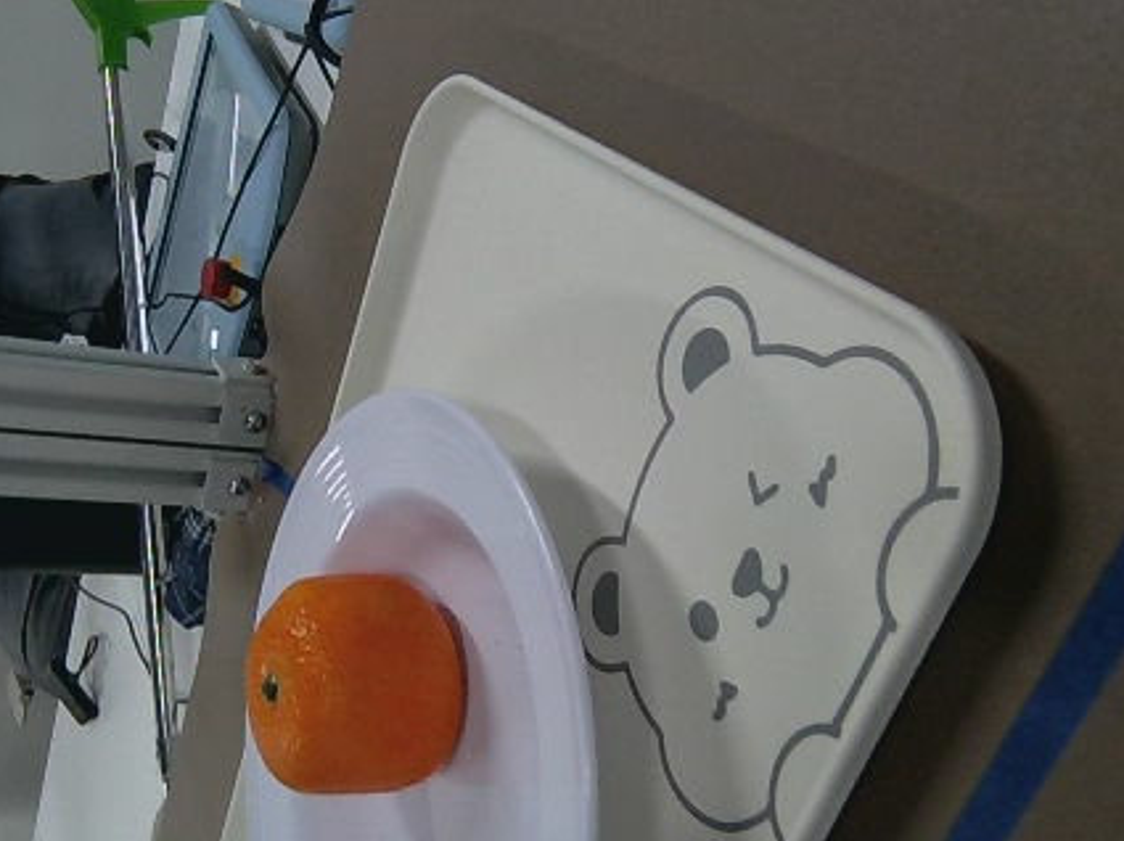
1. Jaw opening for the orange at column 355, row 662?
6.6 cm.
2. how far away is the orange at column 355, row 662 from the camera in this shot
36.0 cm.
